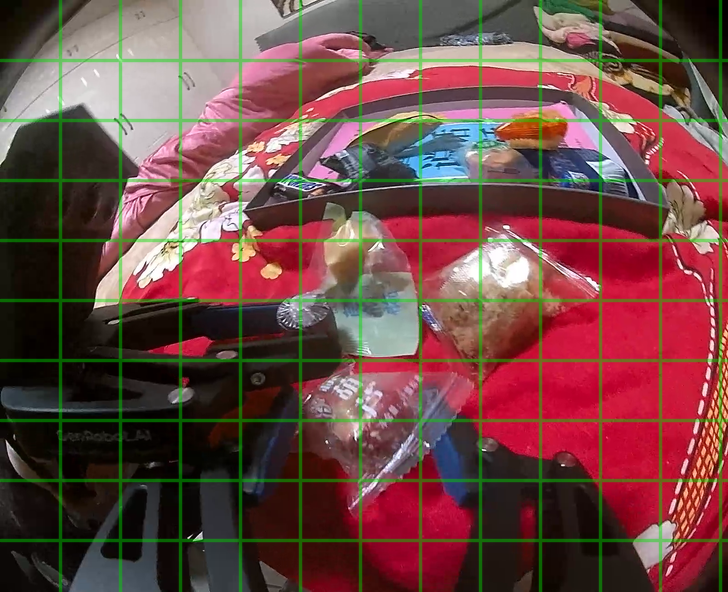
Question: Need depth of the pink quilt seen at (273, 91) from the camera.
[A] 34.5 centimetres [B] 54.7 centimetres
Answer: B

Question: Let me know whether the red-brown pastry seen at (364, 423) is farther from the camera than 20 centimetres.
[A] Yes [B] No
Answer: B

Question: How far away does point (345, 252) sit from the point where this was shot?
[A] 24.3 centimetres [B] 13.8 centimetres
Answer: B

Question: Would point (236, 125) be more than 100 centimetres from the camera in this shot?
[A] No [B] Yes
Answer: A

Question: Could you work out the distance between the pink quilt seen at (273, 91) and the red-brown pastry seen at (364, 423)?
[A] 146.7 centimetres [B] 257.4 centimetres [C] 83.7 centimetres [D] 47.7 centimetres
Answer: C

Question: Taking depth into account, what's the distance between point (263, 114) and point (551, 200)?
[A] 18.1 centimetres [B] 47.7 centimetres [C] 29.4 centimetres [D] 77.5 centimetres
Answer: D

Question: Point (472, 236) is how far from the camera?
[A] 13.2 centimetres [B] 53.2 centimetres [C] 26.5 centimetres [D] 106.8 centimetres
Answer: A

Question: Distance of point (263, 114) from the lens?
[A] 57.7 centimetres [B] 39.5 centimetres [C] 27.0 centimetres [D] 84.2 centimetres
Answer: A

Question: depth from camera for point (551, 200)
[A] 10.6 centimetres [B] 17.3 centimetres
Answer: A

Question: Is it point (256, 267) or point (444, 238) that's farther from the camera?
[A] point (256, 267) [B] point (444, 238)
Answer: A

